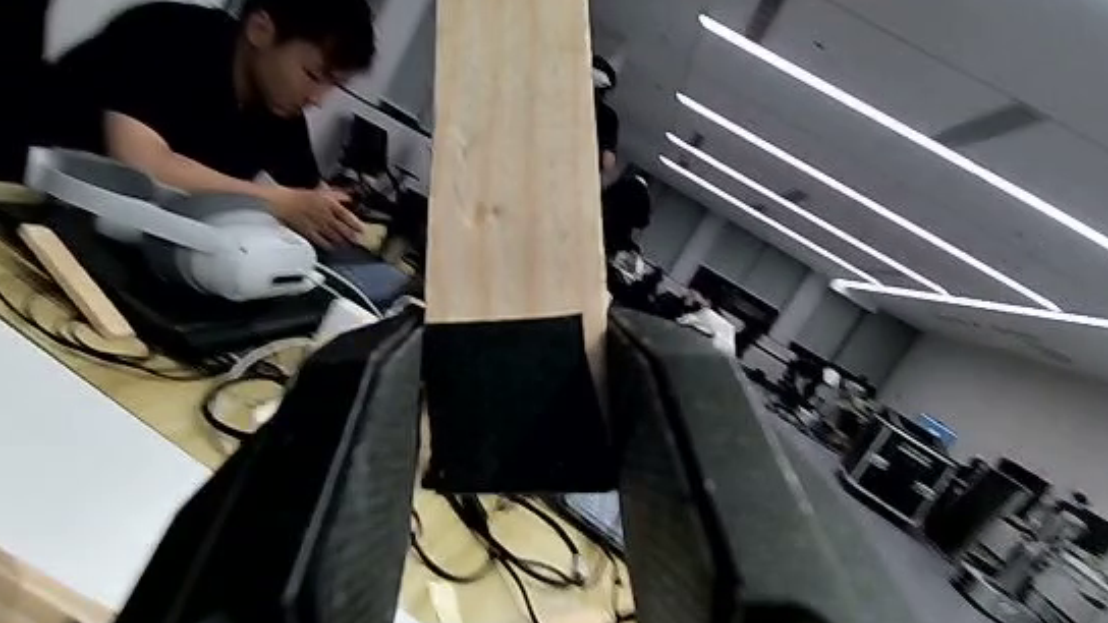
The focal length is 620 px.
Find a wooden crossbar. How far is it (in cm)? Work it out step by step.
Pixel: (514, 68)
Edge pixels: (434, 132), (593, 127)
Apparent span = sqrt((593 - 434)^2 + (132 - 127)^2) = 159 px
Physical span: about 2.8 cm
Distance = focal length * physical span / apparent span = 620 * 2.8 / 159 = 10.9 cm
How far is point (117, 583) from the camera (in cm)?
33.5
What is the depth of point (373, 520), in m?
0.070
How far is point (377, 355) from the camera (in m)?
0.077
